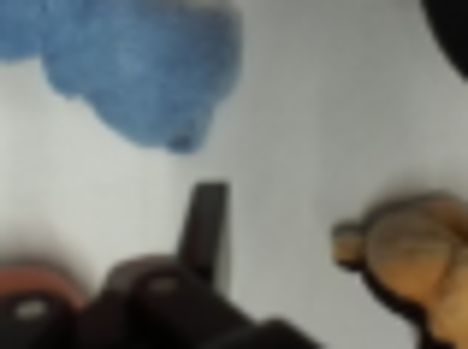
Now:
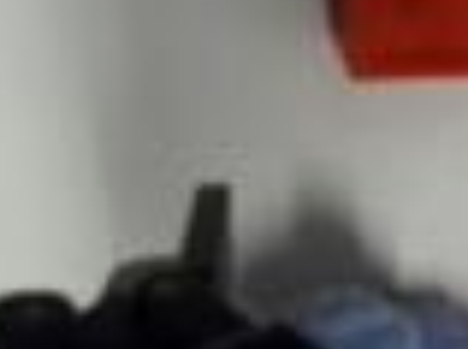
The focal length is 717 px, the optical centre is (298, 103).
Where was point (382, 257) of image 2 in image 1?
out of view
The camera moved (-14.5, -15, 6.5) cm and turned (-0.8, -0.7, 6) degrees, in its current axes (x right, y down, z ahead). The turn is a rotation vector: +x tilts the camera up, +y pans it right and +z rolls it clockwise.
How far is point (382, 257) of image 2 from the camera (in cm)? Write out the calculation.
Same point in image 1: out of view, so can't triangulate
Depth by eye ≈ 30.3 cm
